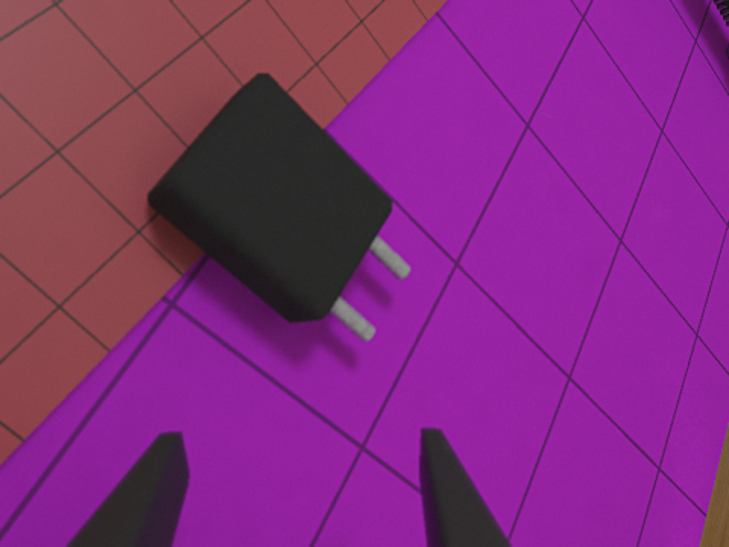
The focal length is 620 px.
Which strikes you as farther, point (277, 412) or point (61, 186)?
point (277, 412)

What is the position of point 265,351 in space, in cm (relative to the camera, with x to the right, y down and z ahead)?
(-2.3, 1.8, 14.2)

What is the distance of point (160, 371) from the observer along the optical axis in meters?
0.128

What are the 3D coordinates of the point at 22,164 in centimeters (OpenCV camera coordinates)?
(-6.5, -2.0, 11.6)

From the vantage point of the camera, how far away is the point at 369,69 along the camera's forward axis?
16.8 cm

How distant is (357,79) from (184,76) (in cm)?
4.8

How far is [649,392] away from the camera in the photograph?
229mm

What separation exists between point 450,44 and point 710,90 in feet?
0.530

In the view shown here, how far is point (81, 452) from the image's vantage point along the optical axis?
0.118 meters

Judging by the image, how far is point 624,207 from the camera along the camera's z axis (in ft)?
0.765

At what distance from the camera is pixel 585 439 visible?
20.5cm

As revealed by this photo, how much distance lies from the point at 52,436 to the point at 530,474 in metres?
0.134

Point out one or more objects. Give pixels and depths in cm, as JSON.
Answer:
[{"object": "plug", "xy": [278, 205], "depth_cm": 12.8}]

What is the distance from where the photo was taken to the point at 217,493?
0.434 ft

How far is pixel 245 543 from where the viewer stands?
0.441 feet

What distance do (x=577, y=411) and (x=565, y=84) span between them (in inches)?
4.45
